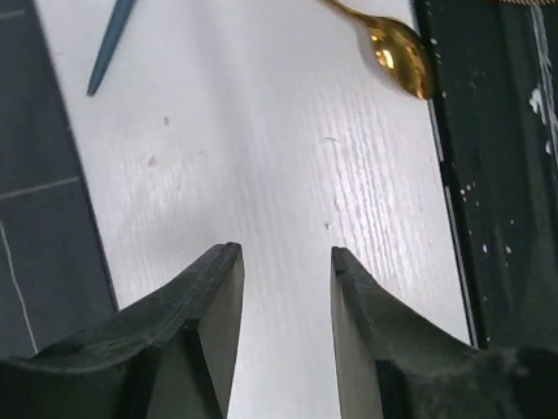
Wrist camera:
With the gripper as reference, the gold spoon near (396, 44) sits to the right.
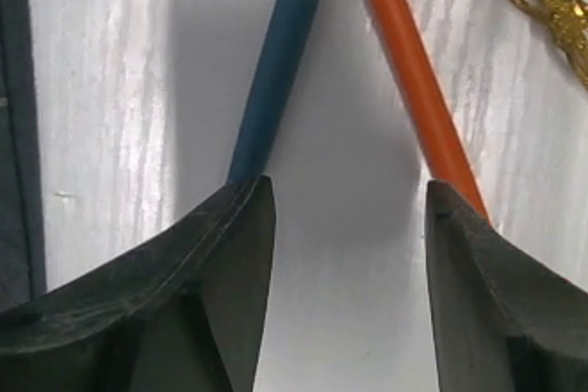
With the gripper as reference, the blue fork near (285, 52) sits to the left.
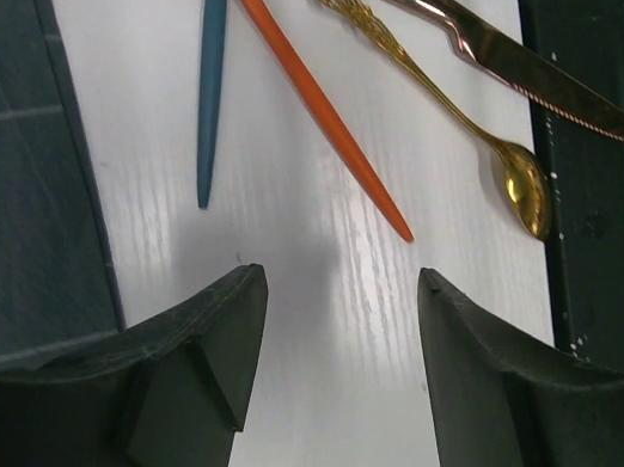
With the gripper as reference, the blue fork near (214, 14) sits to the left.
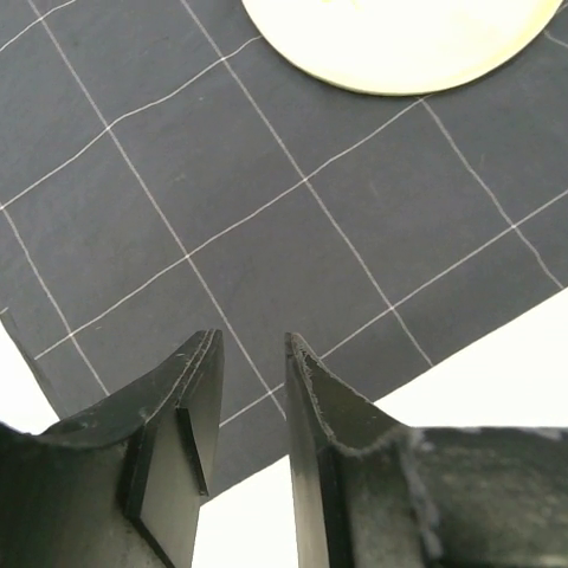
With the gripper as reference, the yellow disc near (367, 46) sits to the right.
